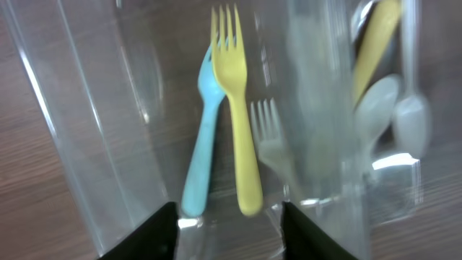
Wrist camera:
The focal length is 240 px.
To crop the light-blue plastic fork at (195, 192) out of this picture while leaving the white fork at (273, 151) in, which edge, right or left, should the crop come from?
Left
Using pixel coordinates with the origin at the top-left corner, does the white fork at (273, 151) have a larger x value than the light-blue plastic fork at (195, 192)?
Yes
In pixel coordinates where y counts downward from the top row, which of the light-blue plastic fork at (195, 192) or the white fork at (273, 151) has the smaller y value?
The white fork
